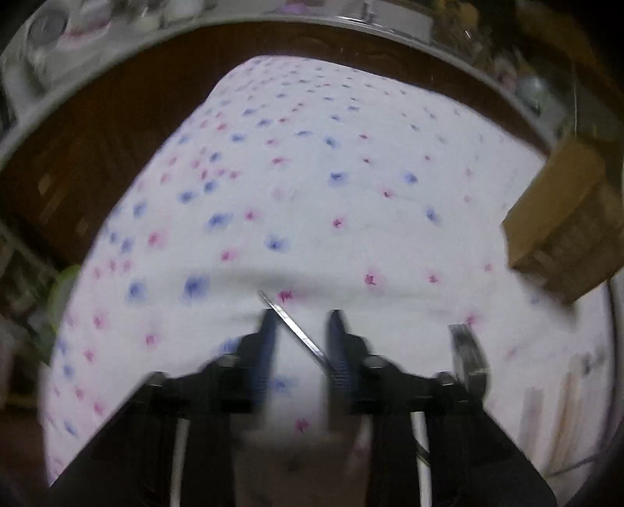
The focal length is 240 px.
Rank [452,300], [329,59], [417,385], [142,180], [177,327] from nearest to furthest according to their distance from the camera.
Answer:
1. [417,385]
2. [177,327]
3. [452,300]
4. [142,180]
5. [329,59]

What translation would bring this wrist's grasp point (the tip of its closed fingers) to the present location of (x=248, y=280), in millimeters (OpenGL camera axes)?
(-29, 21, -2)

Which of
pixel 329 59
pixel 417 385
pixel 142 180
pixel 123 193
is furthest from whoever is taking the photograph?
pixel 329 59

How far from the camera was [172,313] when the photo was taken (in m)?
0.119

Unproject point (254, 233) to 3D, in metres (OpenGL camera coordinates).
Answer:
(-0.028, 0.014, -0.148)

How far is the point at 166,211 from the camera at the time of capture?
0.494ft

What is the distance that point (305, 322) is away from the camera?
0.125m

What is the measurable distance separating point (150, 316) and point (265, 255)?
0.079 metres

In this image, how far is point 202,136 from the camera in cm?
19.3

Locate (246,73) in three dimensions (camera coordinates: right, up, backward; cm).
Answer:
(-8.1, 27.4, -27.8)

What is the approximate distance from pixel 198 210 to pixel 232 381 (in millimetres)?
120

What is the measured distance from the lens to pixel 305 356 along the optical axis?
0.116m

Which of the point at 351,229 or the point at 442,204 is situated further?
the point at 442,204

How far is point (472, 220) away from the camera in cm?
17.6

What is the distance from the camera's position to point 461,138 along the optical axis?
0.250 metres

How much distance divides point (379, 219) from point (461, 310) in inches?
3.44

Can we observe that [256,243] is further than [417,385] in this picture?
Yes

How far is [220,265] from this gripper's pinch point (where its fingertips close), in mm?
55

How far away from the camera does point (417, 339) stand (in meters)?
0.124

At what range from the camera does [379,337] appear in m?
0.124

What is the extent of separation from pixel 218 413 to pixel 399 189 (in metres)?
0.191

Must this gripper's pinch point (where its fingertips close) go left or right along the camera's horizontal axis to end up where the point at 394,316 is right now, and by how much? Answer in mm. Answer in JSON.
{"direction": "right", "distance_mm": 55}

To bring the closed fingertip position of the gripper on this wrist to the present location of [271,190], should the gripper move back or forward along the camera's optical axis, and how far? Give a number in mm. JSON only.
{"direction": "forward", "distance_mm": 35}

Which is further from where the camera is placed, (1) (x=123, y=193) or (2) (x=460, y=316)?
(1) (x=123, y=193)

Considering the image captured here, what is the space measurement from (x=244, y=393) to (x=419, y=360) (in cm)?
10.4

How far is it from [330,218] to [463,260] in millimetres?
108

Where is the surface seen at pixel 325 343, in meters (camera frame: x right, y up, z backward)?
(0.013, -0.045, -0.120)
